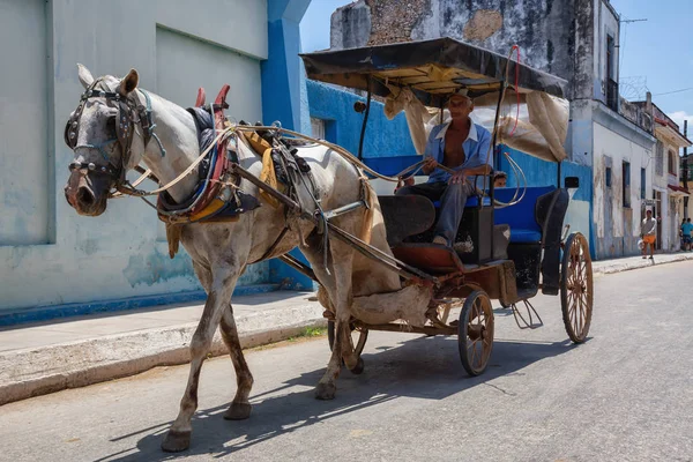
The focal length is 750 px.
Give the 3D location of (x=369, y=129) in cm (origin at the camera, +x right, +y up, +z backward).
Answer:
(37, 168, -1242)

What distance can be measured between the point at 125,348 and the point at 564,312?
3887mm

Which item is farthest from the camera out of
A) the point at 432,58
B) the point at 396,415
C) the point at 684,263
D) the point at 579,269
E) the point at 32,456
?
the point at 684,263

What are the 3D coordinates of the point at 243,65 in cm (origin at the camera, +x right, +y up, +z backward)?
(-145, 233, -1051)

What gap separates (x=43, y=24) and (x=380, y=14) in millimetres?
17023

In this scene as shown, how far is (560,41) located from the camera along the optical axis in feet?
76.9

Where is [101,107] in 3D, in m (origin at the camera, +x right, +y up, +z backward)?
(-1.23, 0.62, -3.76)

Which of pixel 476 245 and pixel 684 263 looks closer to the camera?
pixel 476 245

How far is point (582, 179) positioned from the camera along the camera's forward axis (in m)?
23.4

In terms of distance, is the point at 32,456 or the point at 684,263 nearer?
the point at 32,456

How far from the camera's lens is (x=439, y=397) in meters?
5.02

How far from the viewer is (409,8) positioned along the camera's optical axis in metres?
24.1

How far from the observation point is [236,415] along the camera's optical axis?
4.55 m

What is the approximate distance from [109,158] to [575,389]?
11.3 ft

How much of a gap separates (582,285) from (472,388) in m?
2.63

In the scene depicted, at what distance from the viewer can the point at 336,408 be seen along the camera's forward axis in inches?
191

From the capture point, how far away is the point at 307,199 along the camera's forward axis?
4953mm

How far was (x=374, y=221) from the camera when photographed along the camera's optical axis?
568cm

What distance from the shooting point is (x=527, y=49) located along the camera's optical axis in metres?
24.0

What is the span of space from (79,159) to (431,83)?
394cm

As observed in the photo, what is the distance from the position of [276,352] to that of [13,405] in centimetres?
257

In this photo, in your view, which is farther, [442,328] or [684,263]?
[684,263]

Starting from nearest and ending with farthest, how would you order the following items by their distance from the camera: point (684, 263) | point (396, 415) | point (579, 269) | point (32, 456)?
point (32, 456) → point (396, 415) → point (579, 269) → point (684, 263)
